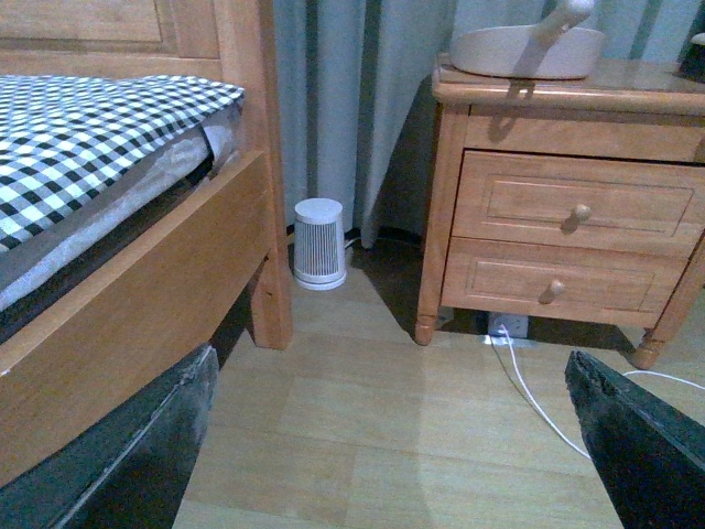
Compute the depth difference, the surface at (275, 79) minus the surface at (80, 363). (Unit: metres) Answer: 0.333 m
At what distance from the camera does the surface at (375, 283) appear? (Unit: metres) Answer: 1.038 m
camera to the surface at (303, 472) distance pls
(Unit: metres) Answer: 0.642 m
